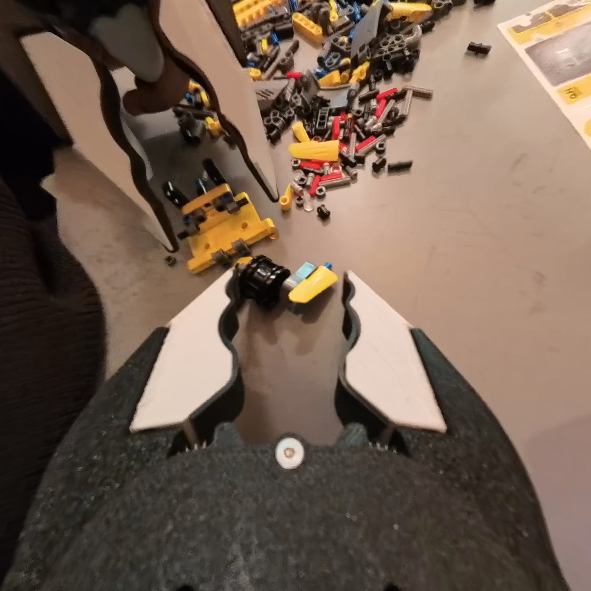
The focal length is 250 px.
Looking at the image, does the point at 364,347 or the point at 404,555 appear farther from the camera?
the point at 364,347

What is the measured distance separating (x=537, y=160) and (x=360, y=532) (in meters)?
0.233

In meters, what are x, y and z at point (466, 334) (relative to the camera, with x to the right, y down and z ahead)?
(0.101, 0.023, 0.147)

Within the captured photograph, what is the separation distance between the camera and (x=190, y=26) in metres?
0.116

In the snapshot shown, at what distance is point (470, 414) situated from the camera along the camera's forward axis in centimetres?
6.3

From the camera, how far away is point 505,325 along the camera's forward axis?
14.4 cm

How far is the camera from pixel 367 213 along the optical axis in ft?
0.584

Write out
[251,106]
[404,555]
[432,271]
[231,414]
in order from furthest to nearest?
[432,271] > [251,106] > [231,414] > [404,555]

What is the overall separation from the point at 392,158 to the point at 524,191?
8.7 centimetres

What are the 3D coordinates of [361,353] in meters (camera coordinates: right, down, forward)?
(0.022, 0.019, 0.081)

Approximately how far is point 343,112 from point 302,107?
0.035 meters

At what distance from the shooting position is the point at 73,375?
0.163 m

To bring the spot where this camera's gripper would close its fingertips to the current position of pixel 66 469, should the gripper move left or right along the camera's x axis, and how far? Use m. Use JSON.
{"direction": "left", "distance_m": 0.049}

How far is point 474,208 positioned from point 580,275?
6.9cm

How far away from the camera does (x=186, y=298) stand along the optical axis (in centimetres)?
18.6

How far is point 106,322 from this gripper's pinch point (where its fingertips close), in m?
0.156

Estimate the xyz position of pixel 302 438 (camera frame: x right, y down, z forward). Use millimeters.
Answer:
(4, 79, 136)

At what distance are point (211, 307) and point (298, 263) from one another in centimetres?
8.9

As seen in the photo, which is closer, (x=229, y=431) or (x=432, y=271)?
(x=229, y=431)

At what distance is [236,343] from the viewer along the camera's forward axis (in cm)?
17.1

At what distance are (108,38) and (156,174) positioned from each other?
0.102 m

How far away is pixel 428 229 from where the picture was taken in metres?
0.167

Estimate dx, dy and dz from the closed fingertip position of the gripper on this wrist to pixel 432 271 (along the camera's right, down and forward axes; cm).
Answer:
(8.8, -0.1, 0.7)

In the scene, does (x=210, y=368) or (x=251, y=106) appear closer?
(x=210, y=368)

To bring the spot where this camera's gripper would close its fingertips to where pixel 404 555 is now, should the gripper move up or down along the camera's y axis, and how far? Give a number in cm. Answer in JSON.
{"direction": "down", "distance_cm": 5.6}

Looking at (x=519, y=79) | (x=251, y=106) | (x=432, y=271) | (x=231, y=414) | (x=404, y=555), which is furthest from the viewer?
(x=519, y=79)

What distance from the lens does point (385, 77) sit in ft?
0.670
